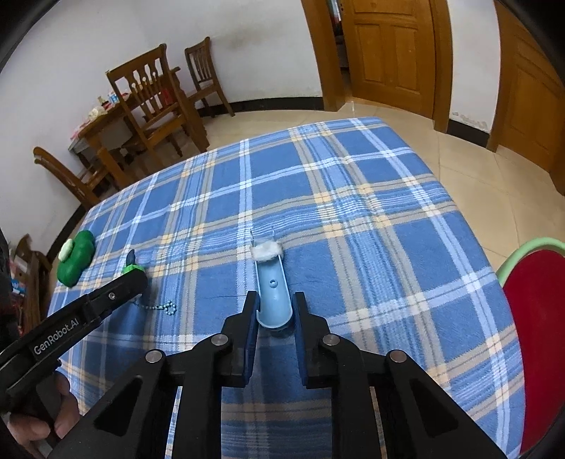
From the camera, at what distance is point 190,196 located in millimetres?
230

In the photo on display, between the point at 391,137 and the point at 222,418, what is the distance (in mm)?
303

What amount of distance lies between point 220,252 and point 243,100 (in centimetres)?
217.8

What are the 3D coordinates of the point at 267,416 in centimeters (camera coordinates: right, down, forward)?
(-0.6, 9.7, 9.3)

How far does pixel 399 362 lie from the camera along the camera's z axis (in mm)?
61

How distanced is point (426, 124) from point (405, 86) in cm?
37.0

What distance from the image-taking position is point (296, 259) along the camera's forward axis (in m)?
0.148

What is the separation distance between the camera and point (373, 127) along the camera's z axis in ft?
0.755

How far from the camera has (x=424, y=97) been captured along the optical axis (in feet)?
3.635

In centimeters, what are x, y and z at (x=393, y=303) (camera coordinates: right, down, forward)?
(6.8, 3.6, 11.2)

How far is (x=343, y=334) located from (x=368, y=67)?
2.041 m

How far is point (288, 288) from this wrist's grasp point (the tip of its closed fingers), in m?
0.011

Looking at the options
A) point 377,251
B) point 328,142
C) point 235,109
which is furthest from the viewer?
point 235,109

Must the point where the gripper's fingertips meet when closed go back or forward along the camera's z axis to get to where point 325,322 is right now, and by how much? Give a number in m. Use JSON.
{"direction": "back", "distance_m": 0.036}

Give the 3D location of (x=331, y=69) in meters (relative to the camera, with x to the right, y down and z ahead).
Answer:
(0.403, -1.305, 1.237)

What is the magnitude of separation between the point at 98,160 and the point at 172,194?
1.778 m

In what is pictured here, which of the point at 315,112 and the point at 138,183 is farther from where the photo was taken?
the point at 315,112

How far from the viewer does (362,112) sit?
4.585 feet

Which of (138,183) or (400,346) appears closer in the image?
(400,346)

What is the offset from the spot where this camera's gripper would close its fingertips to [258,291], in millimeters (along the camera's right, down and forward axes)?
(-14, -4, 12)

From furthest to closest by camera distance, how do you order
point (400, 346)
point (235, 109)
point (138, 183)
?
point (235, 109)
point (138, 183)
point (400, 346)

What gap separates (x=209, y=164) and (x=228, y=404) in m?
0.263

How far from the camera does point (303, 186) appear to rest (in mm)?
190

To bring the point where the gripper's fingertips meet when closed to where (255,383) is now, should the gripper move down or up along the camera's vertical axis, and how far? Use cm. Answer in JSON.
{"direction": "down", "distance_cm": 4.5}

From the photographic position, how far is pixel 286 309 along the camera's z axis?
12.0 centimetres

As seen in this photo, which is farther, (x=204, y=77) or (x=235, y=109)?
(x=235, y=109)

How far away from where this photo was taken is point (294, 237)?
0.523 ft
